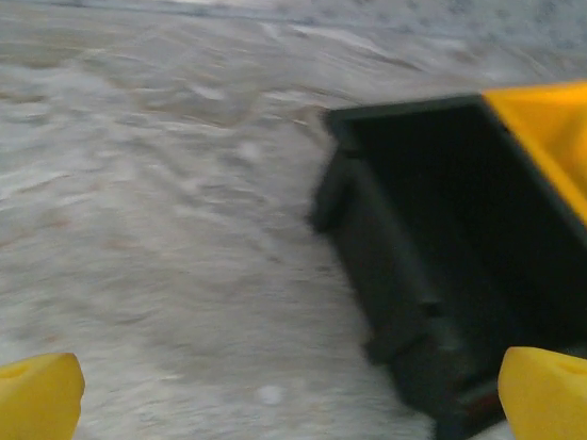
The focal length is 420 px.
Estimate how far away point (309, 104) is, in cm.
35.6
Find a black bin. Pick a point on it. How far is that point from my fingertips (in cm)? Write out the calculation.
Where the fingertips would meet: at (288, 374), depth ≈ 9.3 cm
Black bin: at (470, 263), depth ≈ 29.0 cm
Forward = object depth - fingertip depth = 29.0 - 9.3 = 19.7 cm
Right of the fingertips ≈ 13.0 cm
Down from the fingertips ≈ -0.2 cm
Distance = √(forward² + right² + down²) = √(19.7² + 13.0² + (-0.2)²) = 23.6 cm
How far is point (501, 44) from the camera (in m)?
0.471
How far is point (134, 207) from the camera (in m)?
0.272
